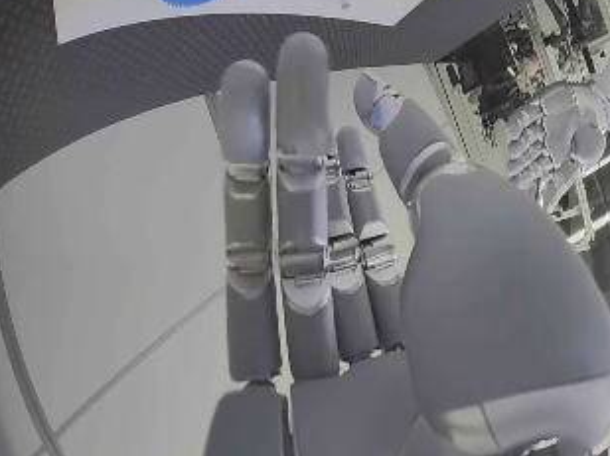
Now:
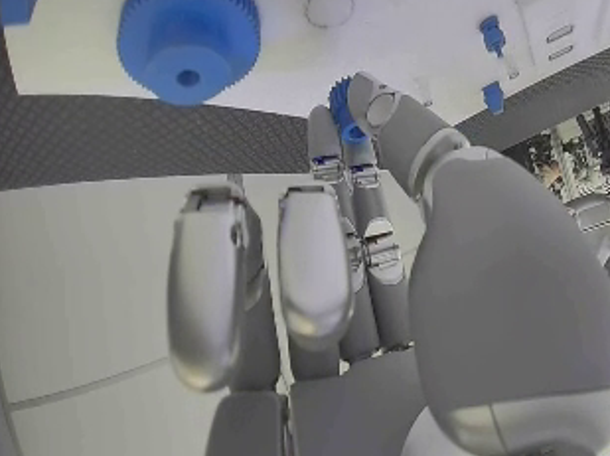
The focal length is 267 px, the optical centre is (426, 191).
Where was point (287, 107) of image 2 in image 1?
[265, 5]
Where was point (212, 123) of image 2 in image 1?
[209, 35]
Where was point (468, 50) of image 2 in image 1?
out of view
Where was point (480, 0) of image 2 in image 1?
out of view
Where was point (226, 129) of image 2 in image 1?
[220, 39]
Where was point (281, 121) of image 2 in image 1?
[263, 22]
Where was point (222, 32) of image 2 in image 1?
out of view
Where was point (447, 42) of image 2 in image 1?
out of view
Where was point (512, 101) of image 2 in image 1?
out of view
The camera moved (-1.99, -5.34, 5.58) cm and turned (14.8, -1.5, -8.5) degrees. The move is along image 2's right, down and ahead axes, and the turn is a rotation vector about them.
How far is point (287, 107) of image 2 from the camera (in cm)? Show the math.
Match in image 1: (265, 5)
Lens distortion: too large to triangulate
Depth ≈ 18.1 cm
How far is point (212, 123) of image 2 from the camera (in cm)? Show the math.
Match in image 1: (209, 35)
Lens distortion: too large to triangulate
Depth ≈ 16.4 cm
